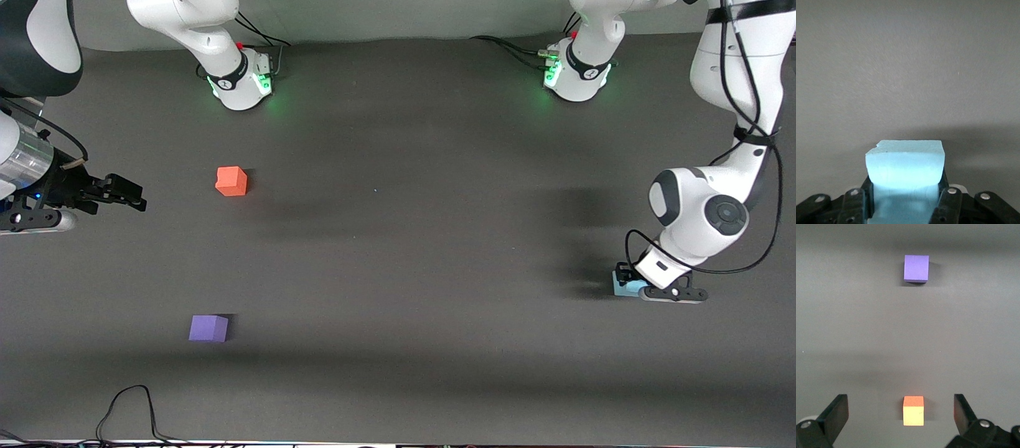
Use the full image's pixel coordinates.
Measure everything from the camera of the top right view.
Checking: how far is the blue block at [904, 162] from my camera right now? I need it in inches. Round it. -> 5 inches
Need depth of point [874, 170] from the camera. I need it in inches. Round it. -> 5 inches
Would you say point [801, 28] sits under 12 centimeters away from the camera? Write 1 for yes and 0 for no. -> 0
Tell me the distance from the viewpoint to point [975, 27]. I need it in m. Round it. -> 0.19 meters
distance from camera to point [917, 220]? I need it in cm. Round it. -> 13 centimeters
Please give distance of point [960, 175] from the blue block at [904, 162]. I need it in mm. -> 92 millimeters
